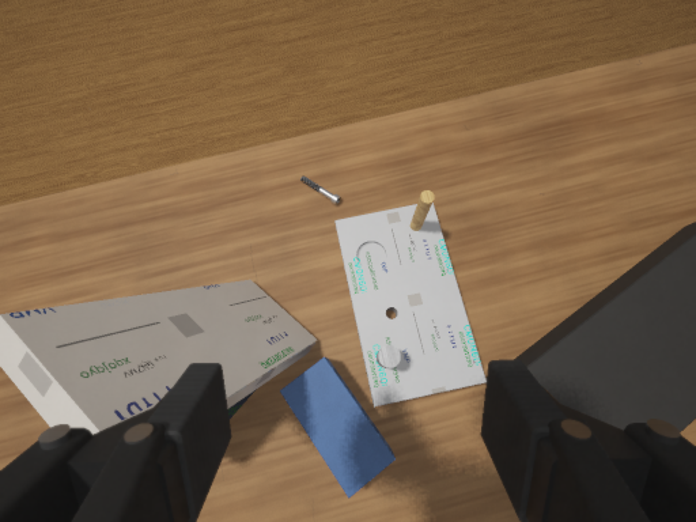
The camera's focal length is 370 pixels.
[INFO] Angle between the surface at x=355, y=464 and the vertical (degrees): 90
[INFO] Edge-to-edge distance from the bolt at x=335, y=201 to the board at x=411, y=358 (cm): 1.6
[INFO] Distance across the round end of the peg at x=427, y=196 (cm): 0.8
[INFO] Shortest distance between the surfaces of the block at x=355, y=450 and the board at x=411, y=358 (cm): 0.6
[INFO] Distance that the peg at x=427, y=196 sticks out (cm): 4.5
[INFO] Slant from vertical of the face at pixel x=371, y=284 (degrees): 90
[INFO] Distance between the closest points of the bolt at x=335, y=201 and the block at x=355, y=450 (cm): 11.1
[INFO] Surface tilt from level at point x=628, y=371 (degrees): 0
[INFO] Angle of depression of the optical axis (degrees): 73
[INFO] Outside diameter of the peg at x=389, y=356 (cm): 1.3
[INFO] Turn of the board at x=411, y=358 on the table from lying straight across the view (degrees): 78
